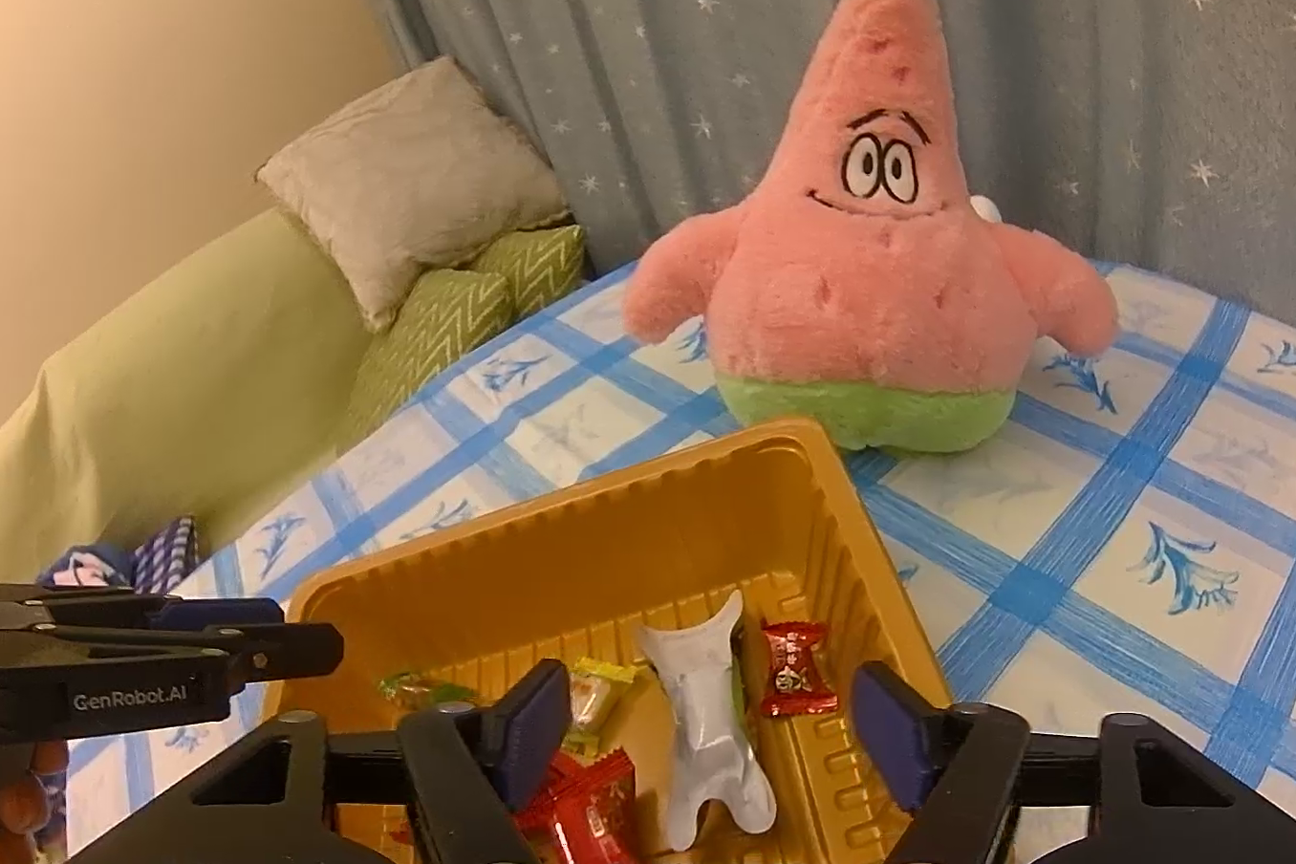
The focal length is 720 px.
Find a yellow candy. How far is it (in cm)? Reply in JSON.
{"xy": [594, 695], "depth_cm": 29.6}
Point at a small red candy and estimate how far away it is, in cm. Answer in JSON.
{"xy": [795, 669], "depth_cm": 27.6}
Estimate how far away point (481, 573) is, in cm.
32.0
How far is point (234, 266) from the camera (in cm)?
101.9
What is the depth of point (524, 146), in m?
1.15
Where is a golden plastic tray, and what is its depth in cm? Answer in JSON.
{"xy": [560, 531], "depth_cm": 31.5}
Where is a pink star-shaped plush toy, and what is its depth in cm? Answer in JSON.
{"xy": [865, 272], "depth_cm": 28.6}
